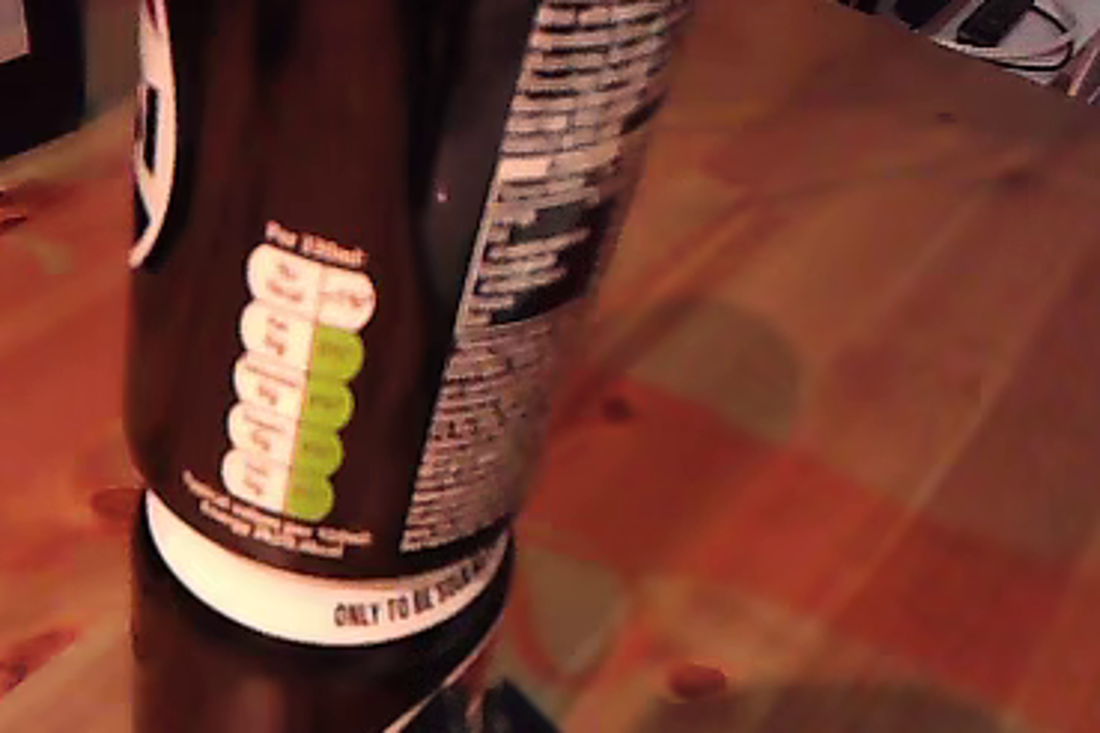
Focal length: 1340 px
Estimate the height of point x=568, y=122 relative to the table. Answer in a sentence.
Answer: Measured up from the table, point x=568, y=122 is at 194 millimeters.
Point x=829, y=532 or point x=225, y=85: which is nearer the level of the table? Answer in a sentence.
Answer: Of point x=829, y=532 and point x=225, y=85, point x=829, y=532 is lower.
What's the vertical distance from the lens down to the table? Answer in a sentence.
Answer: The camera is 263 millimeters above the table.
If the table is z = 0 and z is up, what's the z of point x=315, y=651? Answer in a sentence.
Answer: Measured up from the table, point x=315, y=651 is at 103 millimeters.
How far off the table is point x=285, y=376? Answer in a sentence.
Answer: Measured up from the table, point x=285, y=376 is at 157 millimeters.
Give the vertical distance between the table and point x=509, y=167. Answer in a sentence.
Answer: Point x=509, y=167 is 189 millimeters above the table.
